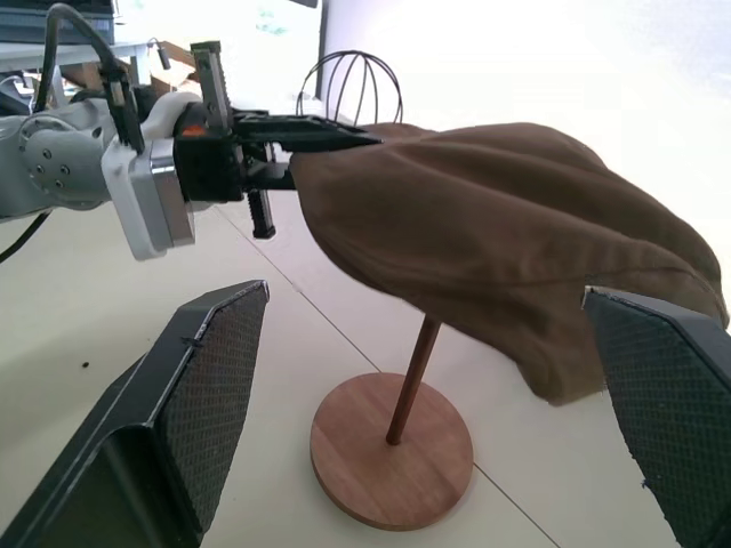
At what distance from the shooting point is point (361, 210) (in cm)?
20.6

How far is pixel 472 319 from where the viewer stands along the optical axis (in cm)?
18.5

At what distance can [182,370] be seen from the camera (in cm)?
6.5

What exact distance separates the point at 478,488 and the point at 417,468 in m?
0.056

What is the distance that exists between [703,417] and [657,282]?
137mm

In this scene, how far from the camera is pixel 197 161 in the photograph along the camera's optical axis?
235 millimetres

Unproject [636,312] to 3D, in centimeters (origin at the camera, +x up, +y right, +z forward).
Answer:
(-0.7, 5.1, 8.3)

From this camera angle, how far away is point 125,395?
0.061 meters

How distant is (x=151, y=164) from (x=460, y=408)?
0.353m

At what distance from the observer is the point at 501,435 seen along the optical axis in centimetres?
42.6

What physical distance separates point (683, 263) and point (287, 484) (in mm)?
315

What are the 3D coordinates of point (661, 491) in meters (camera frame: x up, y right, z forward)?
(-0.037, 0.051, 0.075)

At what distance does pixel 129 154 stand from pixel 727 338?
0.244m

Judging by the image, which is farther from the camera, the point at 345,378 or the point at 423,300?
the point at 345,378

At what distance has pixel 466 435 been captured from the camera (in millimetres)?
411

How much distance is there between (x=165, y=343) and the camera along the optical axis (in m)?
0.070

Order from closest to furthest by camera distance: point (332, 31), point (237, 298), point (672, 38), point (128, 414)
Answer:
1. point (128, 414)
2. point (237, 298)
3. point (672, 38)
4. point (332, 31)

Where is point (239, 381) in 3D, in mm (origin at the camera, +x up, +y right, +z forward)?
(-21, -23, 86)

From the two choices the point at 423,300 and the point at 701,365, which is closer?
the point at 701,365

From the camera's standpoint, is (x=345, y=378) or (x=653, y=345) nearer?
(x=653, y=345)

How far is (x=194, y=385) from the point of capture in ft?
0.219

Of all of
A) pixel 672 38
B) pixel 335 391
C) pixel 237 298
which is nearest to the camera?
pixel 237 298
